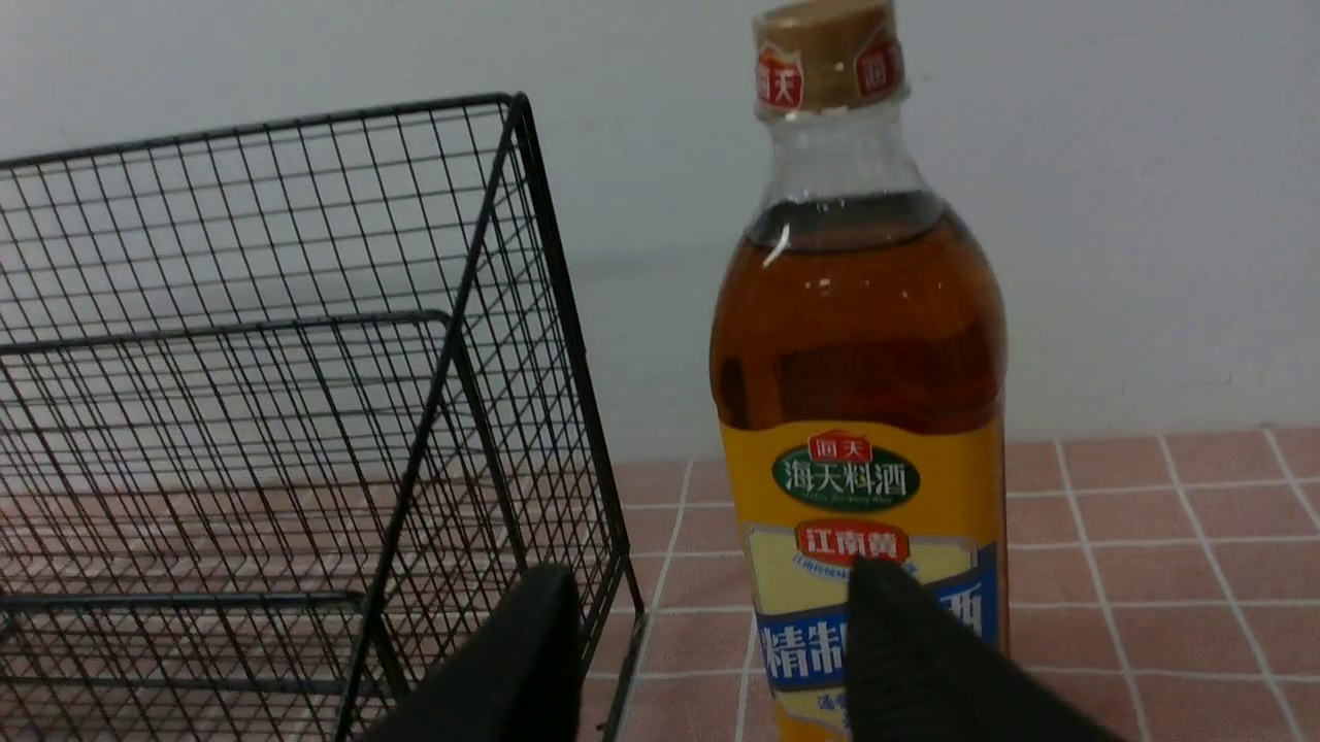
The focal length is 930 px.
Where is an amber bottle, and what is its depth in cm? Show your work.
Pixel: (861, 411)
Endpoints: (709, 371), (1005, 369)
Size in pixels = √((1005 - 709)² + (371 - 369)²) = 296 px
True size ≈ 8.0 cm
Depth = focal length × true size / size in pixels = 930 × 8.0 / 296 = 25.1 cm
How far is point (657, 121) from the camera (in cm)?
44.8
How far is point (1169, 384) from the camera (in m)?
0.52
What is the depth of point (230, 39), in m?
0.46
